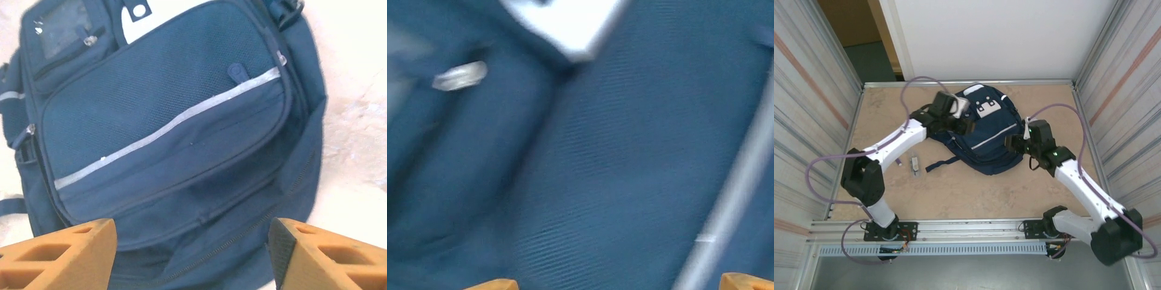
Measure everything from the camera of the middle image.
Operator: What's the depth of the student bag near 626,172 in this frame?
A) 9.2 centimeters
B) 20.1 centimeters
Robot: B)
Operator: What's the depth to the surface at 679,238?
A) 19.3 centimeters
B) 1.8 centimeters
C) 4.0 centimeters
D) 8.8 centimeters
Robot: A)
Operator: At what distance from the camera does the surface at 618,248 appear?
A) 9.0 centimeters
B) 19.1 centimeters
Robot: B)
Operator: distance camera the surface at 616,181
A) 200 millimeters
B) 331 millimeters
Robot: A)
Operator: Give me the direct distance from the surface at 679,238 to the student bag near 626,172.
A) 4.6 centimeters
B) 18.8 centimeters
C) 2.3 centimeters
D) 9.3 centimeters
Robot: A)
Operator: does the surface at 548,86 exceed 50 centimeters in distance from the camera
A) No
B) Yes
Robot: A)
